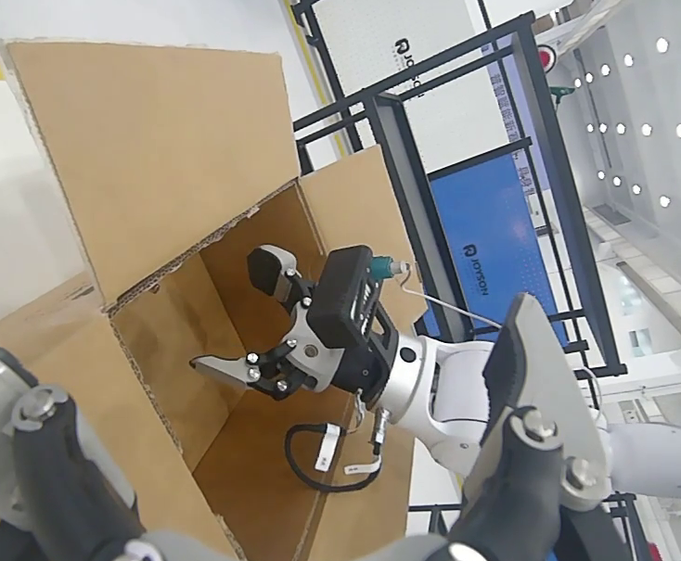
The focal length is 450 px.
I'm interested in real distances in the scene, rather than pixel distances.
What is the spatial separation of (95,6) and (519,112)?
237.9 cm

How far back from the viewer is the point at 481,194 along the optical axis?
300.9 cm

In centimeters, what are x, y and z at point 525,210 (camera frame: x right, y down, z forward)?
(117.7, -45.0, 294.3)

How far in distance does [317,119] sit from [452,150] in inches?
84.01

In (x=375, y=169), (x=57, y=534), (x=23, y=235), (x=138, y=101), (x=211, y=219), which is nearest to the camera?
(x=57, y=534)

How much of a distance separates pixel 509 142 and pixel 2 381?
10.200 ft

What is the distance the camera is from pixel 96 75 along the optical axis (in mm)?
196

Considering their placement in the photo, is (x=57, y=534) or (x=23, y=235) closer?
(x=57, y=534)

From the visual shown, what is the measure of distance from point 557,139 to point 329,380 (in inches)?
31.99

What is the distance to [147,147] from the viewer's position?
9.01 inches

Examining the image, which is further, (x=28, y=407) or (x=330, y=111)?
(x=330, y=111)

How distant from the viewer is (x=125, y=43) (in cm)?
21.5

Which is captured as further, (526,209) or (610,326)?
(526,209)

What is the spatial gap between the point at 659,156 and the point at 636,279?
4.859ft

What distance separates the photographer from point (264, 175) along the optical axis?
36.1 centimetres

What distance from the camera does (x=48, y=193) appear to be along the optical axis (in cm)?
36.2

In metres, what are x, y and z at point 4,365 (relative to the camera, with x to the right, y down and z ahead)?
(-0.067, 0.017, 0.081)

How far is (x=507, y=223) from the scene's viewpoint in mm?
3011

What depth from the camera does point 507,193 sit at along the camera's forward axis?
2.947 m

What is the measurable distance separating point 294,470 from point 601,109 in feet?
22.019

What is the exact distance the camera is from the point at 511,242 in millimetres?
3043

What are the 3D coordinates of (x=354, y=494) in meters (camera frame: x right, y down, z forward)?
(0.013, 0.190, 0.395)

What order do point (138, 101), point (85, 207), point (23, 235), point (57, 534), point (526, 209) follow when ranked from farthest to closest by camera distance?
point (526, 209), point (23, 235), point (138, 101), point (85, 207), point (57, 534)
